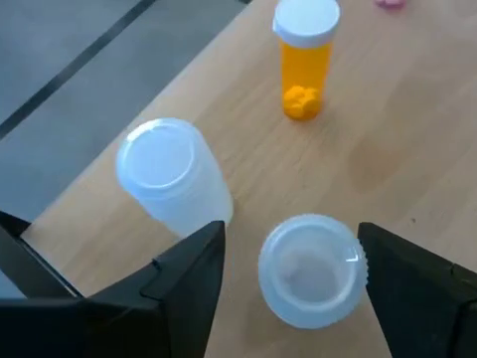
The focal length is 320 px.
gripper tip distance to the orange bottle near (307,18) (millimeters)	86
